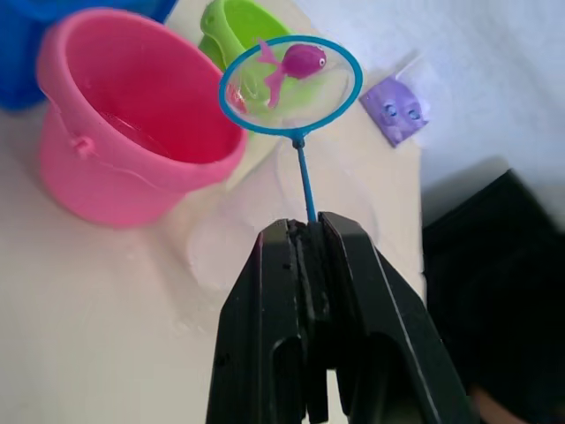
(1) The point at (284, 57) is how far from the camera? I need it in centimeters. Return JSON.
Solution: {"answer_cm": 18.1}
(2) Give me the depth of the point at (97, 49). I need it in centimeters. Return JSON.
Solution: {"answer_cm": 19.0}
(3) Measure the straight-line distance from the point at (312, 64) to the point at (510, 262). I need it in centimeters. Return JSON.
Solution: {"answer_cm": 82.8}
